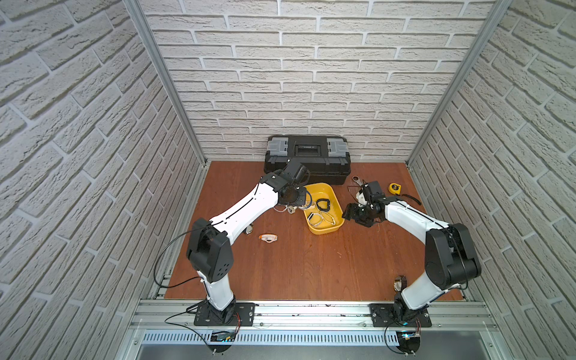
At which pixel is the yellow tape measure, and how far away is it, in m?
(395, 189), 1.085 m
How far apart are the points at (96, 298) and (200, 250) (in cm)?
39.4
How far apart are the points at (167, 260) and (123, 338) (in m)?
0.282
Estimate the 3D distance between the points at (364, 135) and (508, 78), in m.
0.564
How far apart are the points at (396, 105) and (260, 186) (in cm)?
79.6
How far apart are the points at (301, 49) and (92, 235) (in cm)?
89.2
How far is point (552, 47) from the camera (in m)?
0.569
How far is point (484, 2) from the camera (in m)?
0.718
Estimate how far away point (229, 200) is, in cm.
106.8
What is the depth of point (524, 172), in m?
0.637
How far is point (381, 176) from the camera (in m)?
1.180
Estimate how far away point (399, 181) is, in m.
1.155
